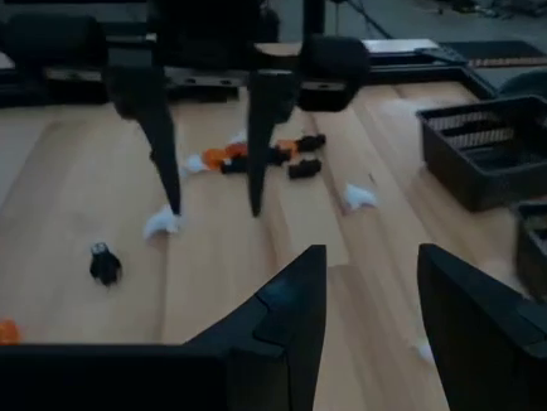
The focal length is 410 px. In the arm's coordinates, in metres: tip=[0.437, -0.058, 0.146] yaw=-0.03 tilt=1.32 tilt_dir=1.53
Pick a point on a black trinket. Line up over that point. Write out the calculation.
Black trinket: pixel (105, 262)
Where the gripper would land: below the picture
Offset right in the picture: about -0.163 m
Offset up in the picture: about 0.125 m
Picture right, in the arm's axes = (cos(yaw), sin(yaw)) = (cos(-0.03), sin(-0.03)) = (1.000, -0.030)
Picture up, in the arm's axes = (-sin(yaw), cos(yaw)) = (0.030, 1.000)
Move = offset right * picture right + offset up * picture up = -0.163 * (1.000, -0.030) + 0.125 * (0.030, 1.000) = (-0.159, 0.130) m
New position = tip + move = (0.437, -0.058) + (-0.159, 0.130) = (0.278, 0.072) m
Distance to move = sqrt((-0.159)^2 + 0.130^2) = 0.205 m
Lined up before moving (within 0.02 m)? 0.205 >= 0.02, so no
